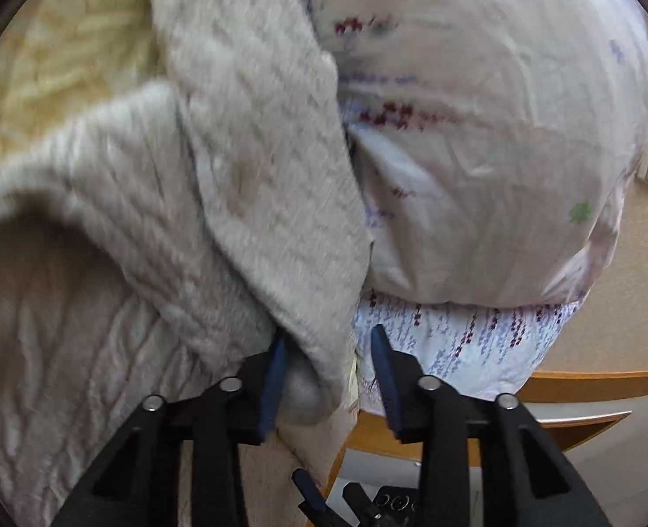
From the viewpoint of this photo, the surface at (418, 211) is 216 mm away.
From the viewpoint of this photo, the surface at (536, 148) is 129 mm away.
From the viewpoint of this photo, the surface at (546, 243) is 190 mm away.
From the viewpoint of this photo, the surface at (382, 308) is 397 mm away.
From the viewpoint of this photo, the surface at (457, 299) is 308 mm away.
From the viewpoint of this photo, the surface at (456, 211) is 197 mm away.
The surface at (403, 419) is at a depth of 65 mm.
